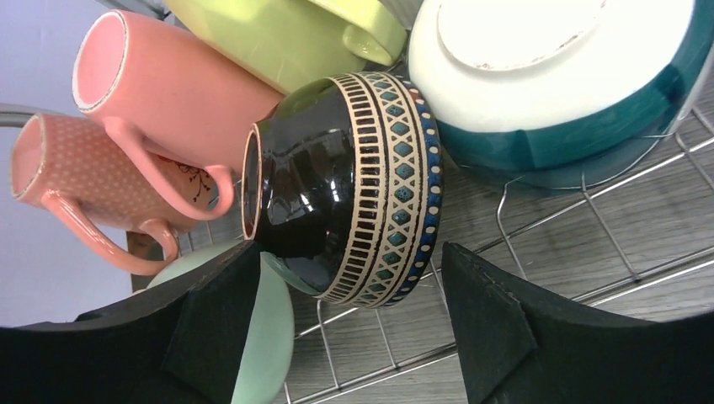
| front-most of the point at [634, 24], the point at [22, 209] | the point at [634, 24] |
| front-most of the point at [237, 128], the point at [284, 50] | the point at [284, 50] |
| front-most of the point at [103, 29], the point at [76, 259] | the point at [103, 29] |
